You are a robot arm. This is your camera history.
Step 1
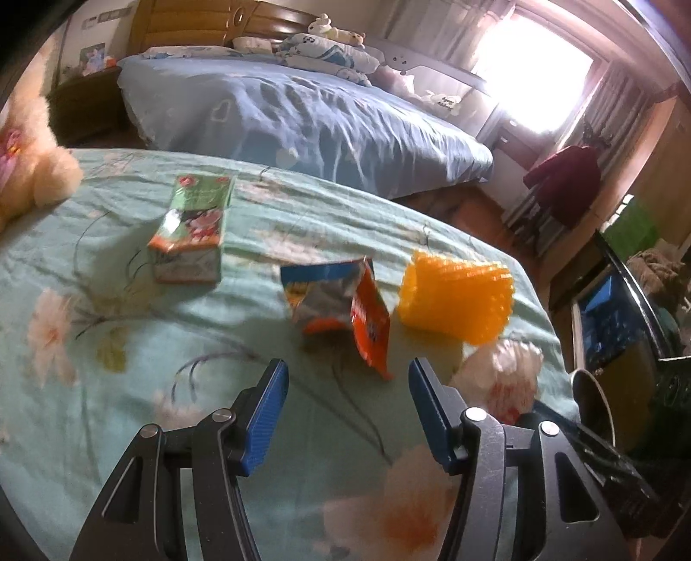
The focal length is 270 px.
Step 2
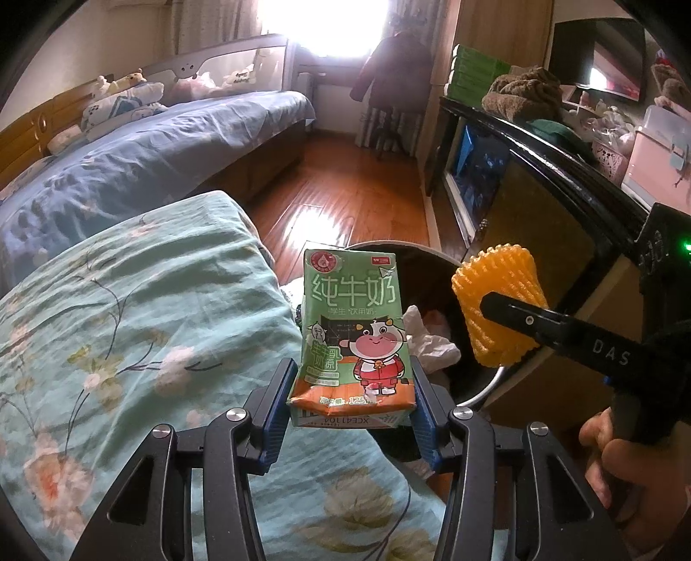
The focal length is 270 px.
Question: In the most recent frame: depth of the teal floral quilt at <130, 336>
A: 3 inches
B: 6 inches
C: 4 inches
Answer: B

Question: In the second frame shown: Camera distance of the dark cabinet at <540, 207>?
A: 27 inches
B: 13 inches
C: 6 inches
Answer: B

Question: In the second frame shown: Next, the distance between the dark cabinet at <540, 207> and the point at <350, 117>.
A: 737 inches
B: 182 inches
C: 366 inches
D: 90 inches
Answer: D

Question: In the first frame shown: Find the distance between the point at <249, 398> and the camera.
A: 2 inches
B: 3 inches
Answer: B

